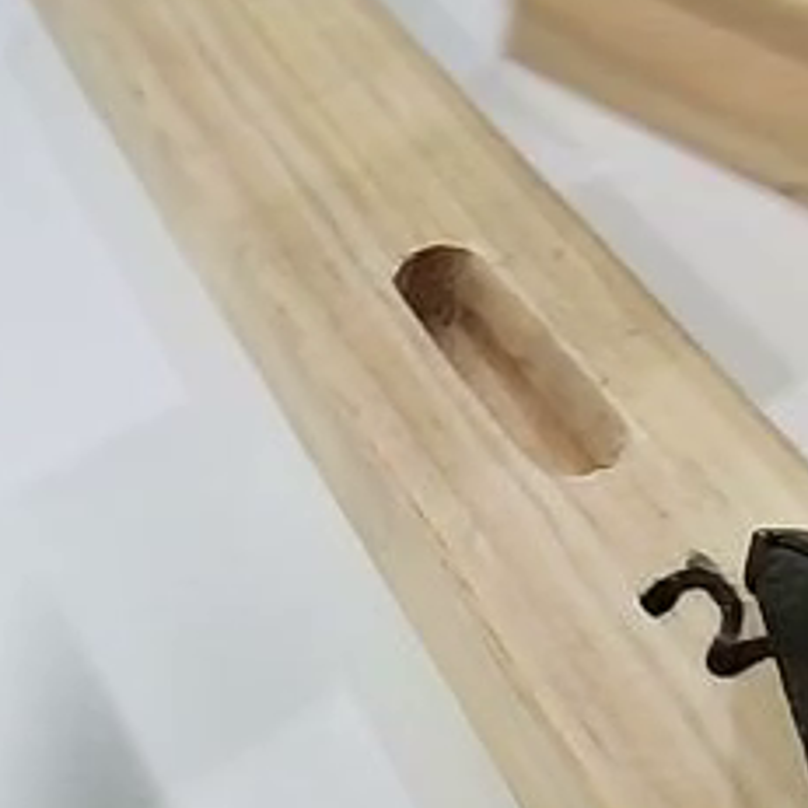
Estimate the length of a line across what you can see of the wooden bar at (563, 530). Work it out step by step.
Physical size ≈ 4.6 cm
Edge pixels: (414, 621), (758, 413)
Size in the image = sqrt((758 - 414)^2 + (621 - 413)^2) = 402 px
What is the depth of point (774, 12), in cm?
16.0
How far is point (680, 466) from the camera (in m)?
0.118
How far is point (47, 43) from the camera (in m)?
0.200
